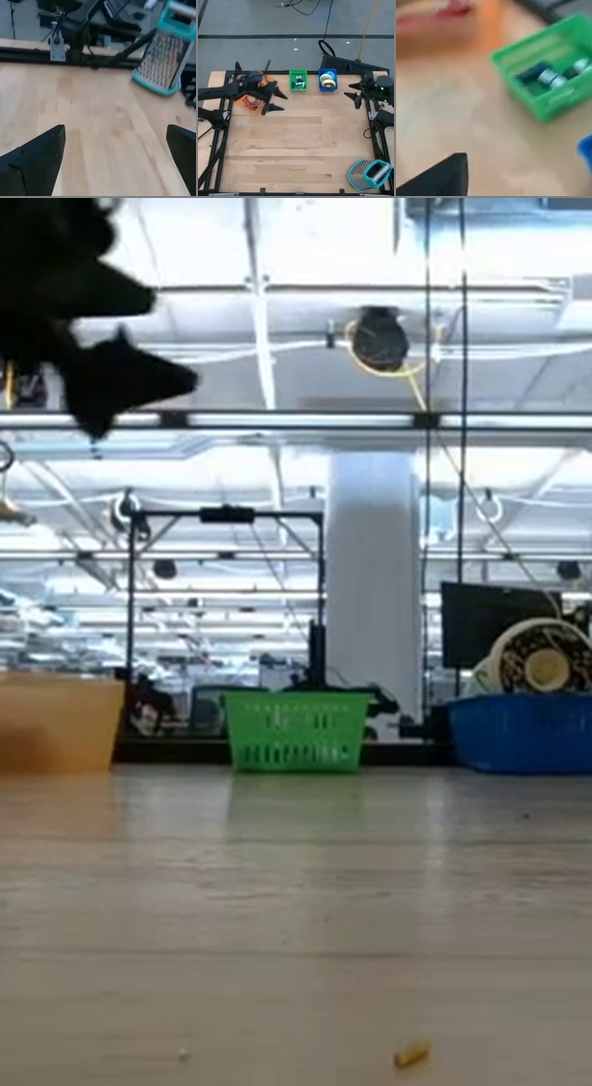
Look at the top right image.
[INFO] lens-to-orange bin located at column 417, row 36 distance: 22 inches
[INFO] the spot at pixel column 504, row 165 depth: 16 inches
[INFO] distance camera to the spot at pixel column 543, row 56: 19 inches
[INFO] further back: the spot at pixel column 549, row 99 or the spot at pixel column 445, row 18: the spot at pixel column 445, row 18
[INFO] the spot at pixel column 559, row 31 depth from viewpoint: 19 inches
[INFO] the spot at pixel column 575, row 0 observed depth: 89 inches
